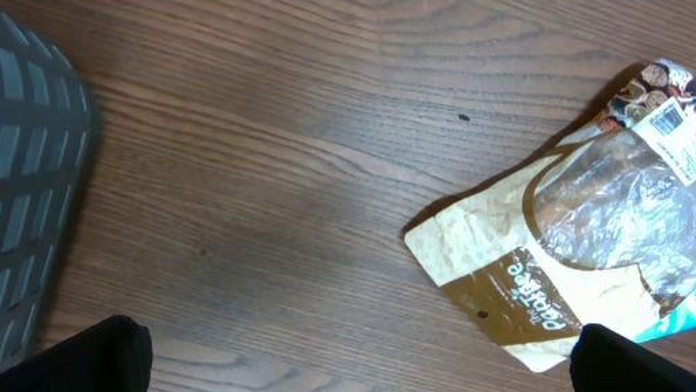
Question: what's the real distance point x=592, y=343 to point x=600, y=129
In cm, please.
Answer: 24.9 centimetres or so.

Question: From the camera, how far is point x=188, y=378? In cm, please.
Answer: That's 31.9 centimetres.

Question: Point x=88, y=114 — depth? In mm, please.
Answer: Maybe 259 millimetres.

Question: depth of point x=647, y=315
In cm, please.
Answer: Its depth is about 27.4 centimetres.

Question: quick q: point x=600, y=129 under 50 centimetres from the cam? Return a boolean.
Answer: True

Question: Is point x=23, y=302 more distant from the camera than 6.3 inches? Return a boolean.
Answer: True

